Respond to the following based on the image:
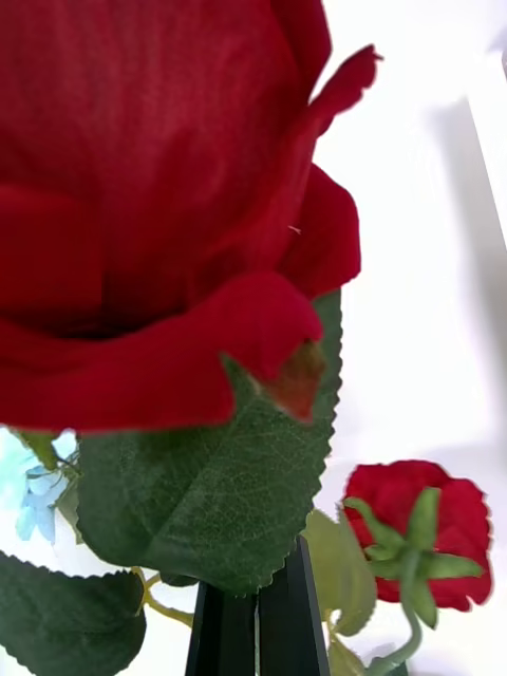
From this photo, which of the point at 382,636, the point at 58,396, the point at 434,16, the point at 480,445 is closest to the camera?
the point at 58,396

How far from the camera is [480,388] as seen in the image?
1.058 feet

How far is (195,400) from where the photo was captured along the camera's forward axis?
6.7cm

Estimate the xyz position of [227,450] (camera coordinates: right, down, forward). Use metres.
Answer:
(-0.003, 0.019, 0.070)

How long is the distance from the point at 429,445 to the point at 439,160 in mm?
221

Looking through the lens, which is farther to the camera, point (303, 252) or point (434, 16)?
point (434, 16)

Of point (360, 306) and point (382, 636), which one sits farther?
point (382, 636)

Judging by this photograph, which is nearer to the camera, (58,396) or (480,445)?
(58,396)

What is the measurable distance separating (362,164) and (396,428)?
21.1 cm

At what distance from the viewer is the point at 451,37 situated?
0.899ft

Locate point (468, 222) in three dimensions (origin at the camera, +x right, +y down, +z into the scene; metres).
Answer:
(0.159, -0.085, 0.297)

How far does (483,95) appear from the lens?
0.824 feet

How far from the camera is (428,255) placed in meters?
0.308

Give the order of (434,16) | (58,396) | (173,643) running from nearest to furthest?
(58,396), (434,16), (173,643)

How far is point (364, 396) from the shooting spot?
344 mm

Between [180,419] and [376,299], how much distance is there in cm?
28.4

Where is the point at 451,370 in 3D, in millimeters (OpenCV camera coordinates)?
(159, 24, 324)

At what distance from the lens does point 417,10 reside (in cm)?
27.5

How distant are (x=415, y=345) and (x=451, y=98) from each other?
0.176 m

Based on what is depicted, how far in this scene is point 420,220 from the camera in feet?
0.998

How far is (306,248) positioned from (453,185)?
26.3 centimetres

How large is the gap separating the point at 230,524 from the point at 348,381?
0.287 metres

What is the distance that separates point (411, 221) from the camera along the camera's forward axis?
0.306m
